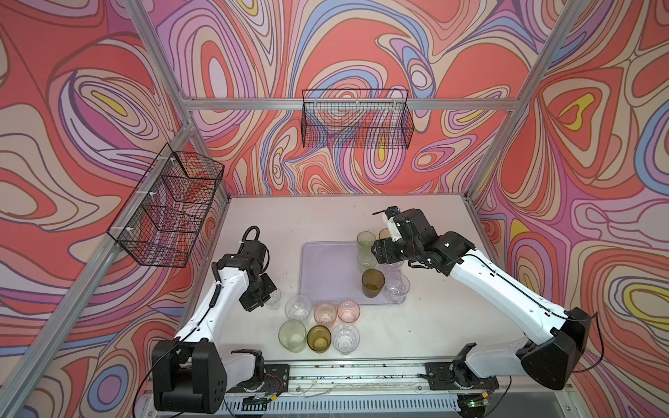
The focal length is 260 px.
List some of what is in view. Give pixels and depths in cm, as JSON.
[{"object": "clear cup", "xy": [389, 268], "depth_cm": 96.7}, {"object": "clear faceted cup back", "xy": [398, 287], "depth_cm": 92.2}, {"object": "bright green cup", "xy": [367, 239], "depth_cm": 97.9}, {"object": "clear cup", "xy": [299, 307], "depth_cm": 86.9}, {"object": "lilac plastic tray", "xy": [329, 271], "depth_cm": 96.3}, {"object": "pink cup", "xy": [348, 311], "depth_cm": 87.0}]
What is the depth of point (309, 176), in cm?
119.3
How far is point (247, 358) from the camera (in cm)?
62.3
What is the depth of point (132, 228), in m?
0.66
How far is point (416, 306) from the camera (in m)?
0.89
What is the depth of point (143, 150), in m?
0.74
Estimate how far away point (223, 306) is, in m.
0.48
